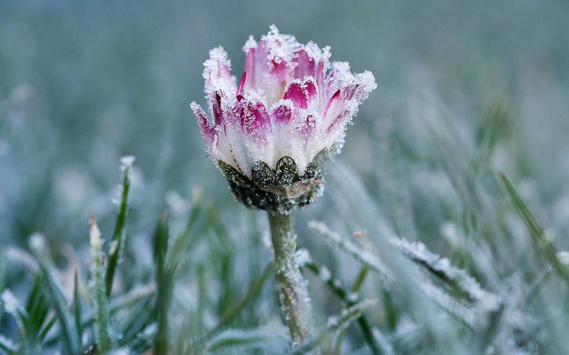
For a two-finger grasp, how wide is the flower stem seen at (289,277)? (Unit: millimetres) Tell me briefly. 2 mm or so.
